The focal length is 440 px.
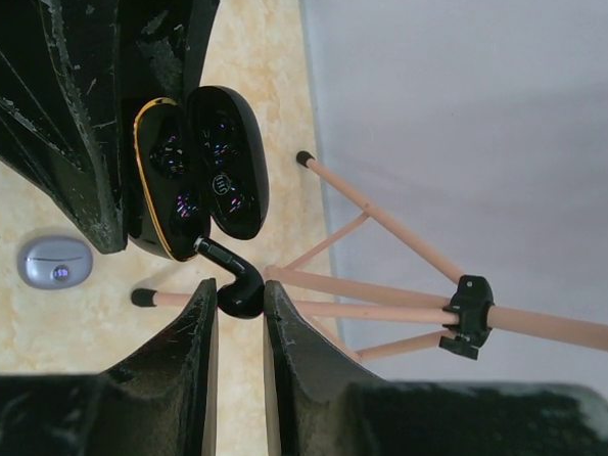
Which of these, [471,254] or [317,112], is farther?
[317,112]

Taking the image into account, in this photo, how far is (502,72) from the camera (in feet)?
1.715

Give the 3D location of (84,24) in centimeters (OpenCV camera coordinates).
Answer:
(-4.5, -4.2, 8.5)

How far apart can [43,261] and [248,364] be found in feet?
1.034

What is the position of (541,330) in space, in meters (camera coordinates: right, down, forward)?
(0.184, 0.081, 0.366)

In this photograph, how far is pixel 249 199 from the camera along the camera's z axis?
0.469ft

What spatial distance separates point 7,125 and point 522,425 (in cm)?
14.3

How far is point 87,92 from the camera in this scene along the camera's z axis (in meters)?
0.096

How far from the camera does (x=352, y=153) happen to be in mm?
674

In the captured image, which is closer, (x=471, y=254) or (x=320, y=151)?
(x=471, y=254)

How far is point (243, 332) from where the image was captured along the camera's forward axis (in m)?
0.577

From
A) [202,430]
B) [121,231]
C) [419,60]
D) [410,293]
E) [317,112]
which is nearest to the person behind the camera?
[202,430]

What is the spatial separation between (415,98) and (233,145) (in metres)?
0.505

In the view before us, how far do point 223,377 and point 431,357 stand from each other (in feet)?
1.065

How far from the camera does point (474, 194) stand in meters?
0.583

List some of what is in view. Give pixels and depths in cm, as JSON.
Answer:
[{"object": "black earbud", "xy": [236, 285], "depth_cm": 13.9}]

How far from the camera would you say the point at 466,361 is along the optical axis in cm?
66.1

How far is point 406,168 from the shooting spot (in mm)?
630
